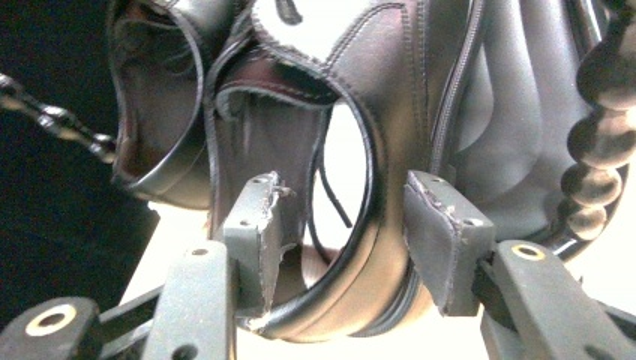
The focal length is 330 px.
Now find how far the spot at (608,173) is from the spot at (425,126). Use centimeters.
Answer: 6.2 cm or so.
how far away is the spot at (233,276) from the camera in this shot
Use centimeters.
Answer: It's about 7.1 cm away.
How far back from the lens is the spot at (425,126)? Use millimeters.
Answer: Around 131 mm.
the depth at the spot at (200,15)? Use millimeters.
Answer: Estimated at 164 mm.
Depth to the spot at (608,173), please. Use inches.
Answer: I'd say 4.3 in.
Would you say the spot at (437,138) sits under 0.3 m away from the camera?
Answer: yes
